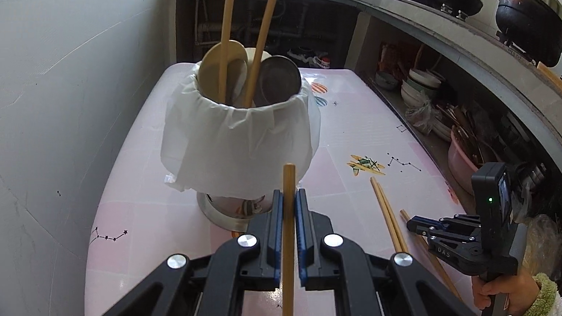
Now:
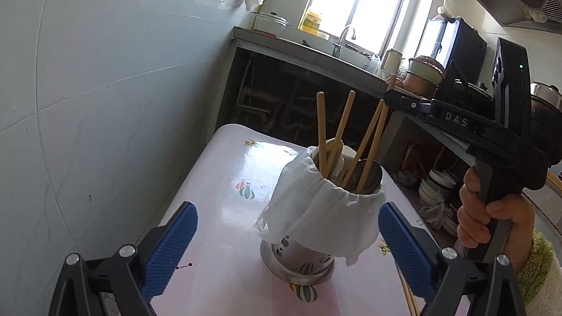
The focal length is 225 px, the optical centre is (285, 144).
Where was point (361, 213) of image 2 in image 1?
[260, 135]
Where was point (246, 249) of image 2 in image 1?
[180, 200]
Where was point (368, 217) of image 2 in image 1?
[280, 138]
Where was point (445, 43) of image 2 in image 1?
out of view
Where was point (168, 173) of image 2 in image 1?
hidden
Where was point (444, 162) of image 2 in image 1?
[426, 60]
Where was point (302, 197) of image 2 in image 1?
[182, 129]
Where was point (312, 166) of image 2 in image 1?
[190, 86]
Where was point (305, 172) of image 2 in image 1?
[179, 94]
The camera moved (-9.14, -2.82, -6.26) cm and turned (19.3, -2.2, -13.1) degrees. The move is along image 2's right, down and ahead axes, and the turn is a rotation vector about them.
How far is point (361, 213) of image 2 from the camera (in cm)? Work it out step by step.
Match in image 1: (260, 135)
Lens distortion: too large to triangulate
Depth ≈ 21.3 cm
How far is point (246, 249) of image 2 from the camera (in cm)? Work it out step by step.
Match in image 1: (180, 200)
Lens distortion: too large to triangulate
Depth ≈ 29.5 cm
